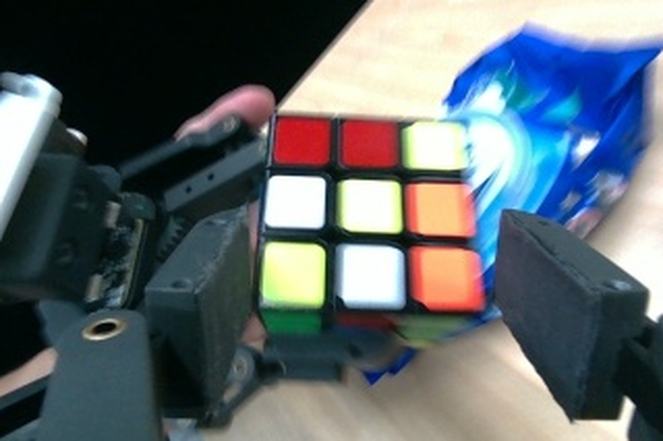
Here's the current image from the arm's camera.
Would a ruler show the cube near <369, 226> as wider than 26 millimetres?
yes
